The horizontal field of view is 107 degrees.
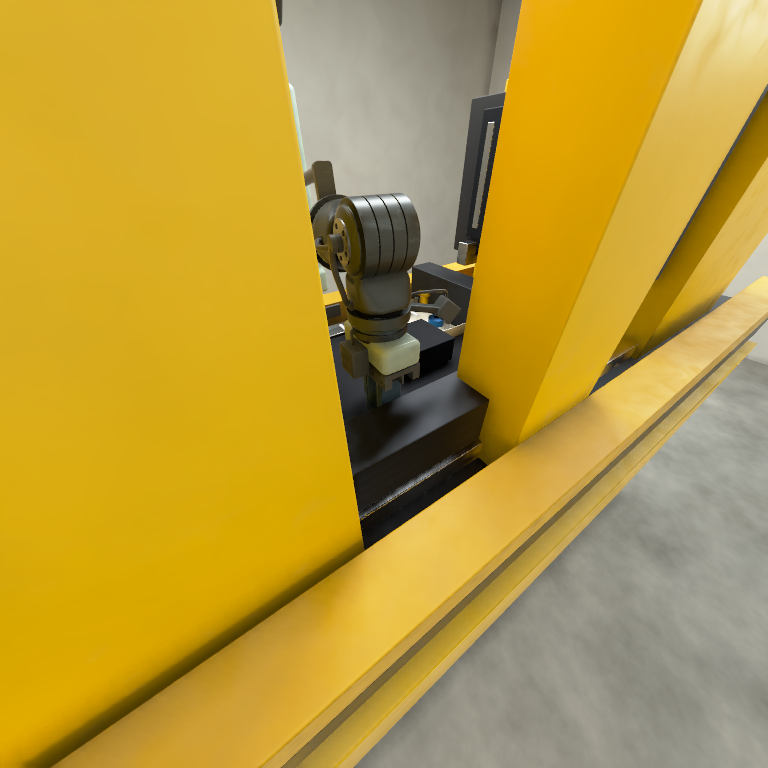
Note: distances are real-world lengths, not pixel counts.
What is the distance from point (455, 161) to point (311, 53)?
1.700 meters

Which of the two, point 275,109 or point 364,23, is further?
point 364,23

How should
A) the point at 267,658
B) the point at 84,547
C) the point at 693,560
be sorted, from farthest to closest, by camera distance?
the point at 693,560, the point at 267,658, the point at 84,547

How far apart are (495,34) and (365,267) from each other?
4.192m

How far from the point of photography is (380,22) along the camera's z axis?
2194mm

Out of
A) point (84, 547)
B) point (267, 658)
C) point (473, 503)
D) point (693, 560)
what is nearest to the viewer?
point (84, 547)

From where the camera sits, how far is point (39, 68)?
0.059 meters

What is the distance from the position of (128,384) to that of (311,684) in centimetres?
23.1

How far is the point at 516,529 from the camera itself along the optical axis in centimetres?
27.1

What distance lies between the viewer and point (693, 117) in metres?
0.185

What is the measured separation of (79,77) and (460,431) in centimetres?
36.1

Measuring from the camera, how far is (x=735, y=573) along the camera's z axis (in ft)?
3.371

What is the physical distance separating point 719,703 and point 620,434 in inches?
44.53

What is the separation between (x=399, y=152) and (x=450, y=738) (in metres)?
3.797

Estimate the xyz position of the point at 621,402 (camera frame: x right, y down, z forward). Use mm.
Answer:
(341, 27, 404)

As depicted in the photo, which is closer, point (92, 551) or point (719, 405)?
point (92, 551)

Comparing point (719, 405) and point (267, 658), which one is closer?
point (267, 658)

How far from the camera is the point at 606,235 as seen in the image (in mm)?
203

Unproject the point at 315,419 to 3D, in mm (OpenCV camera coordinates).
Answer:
(-38, 20, 155)

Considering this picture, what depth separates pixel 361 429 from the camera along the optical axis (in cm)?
32.2

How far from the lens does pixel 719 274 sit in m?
0.613

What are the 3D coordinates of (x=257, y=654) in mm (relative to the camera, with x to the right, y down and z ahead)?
(-93, 198, 206)

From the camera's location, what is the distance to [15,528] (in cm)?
10.2
